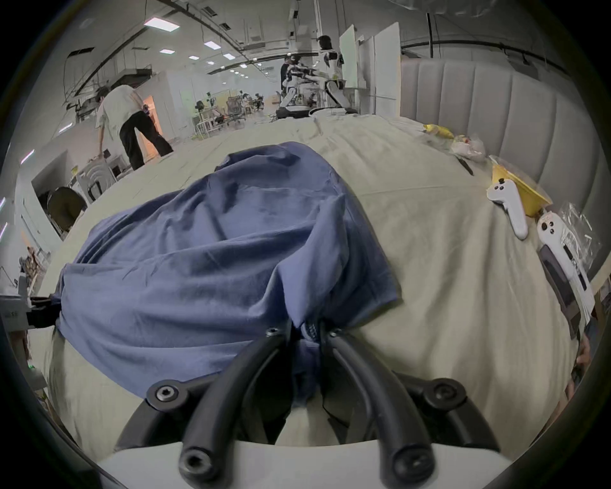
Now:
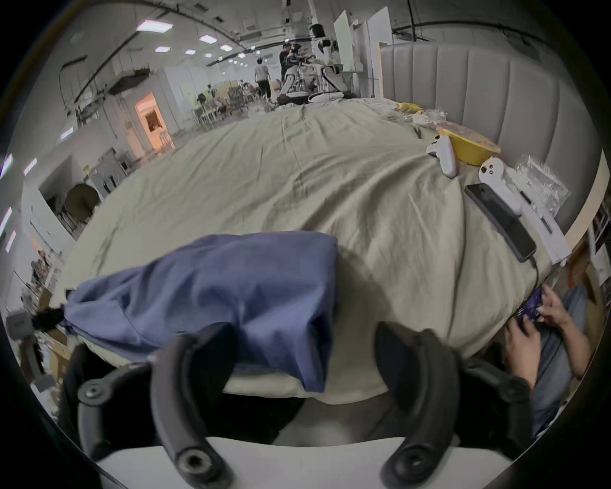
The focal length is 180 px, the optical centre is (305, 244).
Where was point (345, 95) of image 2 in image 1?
[347, 112]
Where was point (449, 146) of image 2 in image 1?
[518, 197]
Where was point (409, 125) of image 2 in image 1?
[451, 155]
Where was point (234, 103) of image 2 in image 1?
[232, 113]
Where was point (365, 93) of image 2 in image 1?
[366, 110]
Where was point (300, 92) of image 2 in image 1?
[300, 107]
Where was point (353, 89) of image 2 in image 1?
[354, 106]
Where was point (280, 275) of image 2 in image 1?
out of view
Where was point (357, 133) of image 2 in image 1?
[405, 161]
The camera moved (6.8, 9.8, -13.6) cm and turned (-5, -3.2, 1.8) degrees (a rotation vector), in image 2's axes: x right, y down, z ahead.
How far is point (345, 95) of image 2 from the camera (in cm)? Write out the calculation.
Same point in image 1: (347, 112)
Lens distortion: too large to triangulate
Depth by eye ≈ 203.6 cm
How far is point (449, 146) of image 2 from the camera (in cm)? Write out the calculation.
Same point in image 1: (518, 197)
Lens distortion: too large to triangulate
Depth by eye ≈ 25.5 cm
